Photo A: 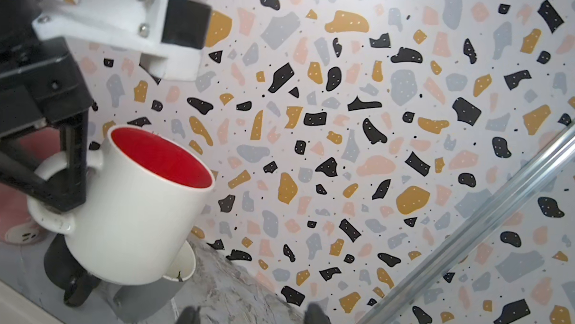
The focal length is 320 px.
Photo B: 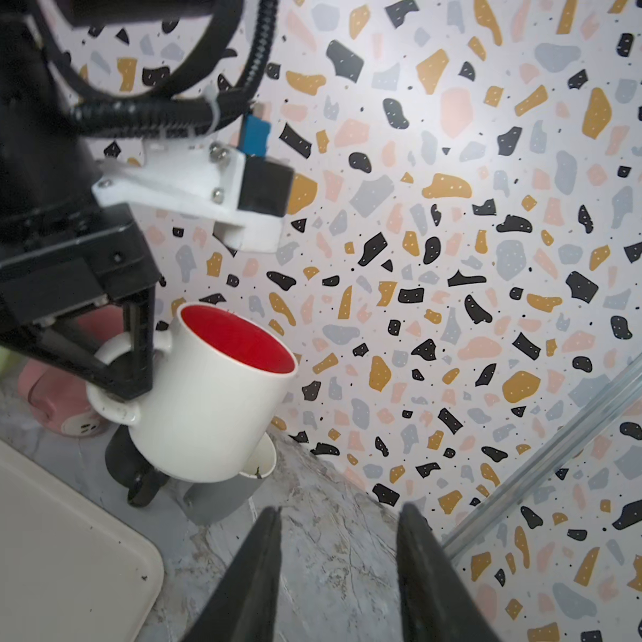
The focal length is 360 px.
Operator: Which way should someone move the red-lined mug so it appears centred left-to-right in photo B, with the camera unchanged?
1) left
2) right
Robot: 2
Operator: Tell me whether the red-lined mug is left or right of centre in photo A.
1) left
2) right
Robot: 1
